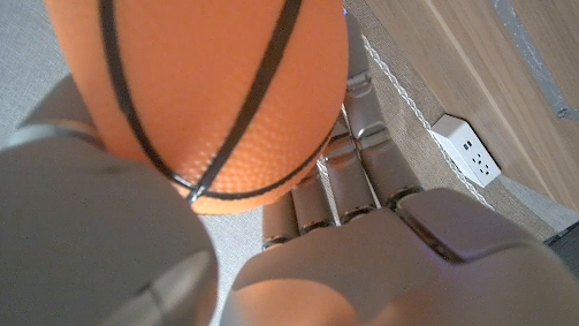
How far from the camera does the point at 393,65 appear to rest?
465mm

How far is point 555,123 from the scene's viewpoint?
0.790 feet

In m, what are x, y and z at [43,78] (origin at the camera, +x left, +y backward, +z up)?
(0.439, -0.502, 0.139)

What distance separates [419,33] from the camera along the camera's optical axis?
1.186 ft

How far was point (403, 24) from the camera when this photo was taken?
386 millimetres

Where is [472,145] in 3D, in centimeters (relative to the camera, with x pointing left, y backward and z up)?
(-31.1, -41.3, 2.7)

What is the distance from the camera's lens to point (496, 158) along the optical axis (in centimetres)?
39.7

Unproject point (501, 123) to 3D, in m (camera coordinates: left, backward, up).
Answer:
(-0.285, -0.324, 0.048)

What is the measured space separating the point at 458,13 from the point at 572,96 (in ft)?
0.423

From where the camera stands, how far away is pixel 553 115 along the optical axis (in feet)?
0.777

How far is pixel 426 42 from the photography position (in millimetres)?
361

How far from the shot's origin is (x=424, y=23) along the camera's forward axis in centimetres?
33.4

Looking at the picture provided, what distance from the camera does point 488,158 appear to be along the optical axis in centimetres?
41.2
